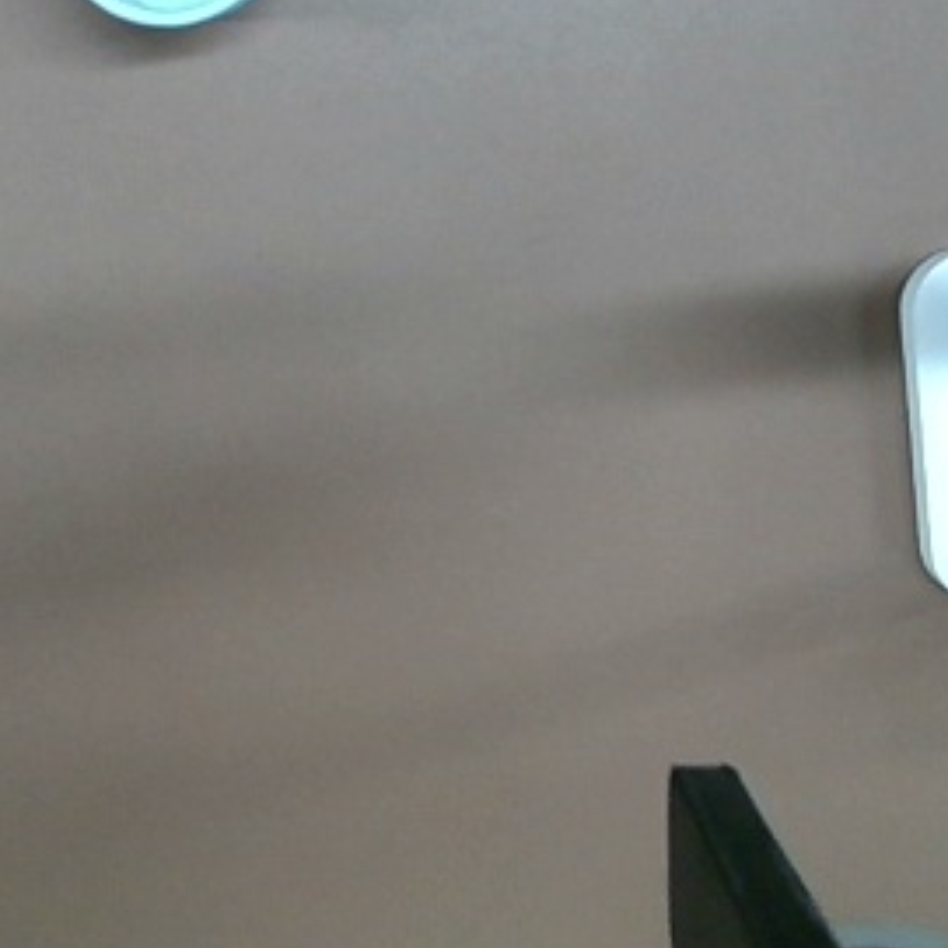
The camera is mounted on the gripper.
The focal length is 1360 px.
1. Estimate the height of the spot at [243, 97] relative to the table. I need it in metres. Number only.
0.000
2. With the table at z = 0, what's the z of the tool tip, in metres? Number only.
0.468
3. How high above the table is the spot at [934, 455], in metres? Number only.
0.017
